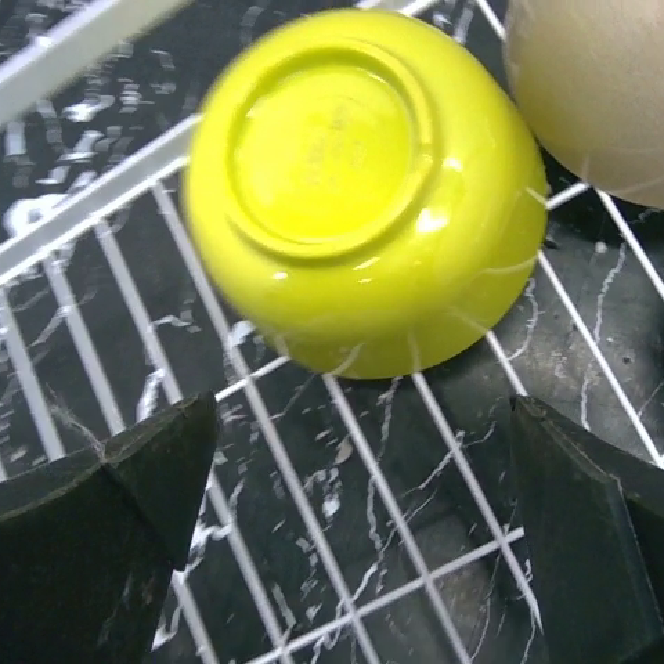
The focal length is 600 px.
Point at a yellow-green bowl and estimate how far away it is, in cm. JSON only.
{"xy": [365, 186], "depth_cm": 14.9}
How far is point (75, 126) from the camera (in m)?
0.285
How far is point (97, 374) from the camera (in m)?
0.268
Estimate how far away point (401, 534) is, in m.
0.233
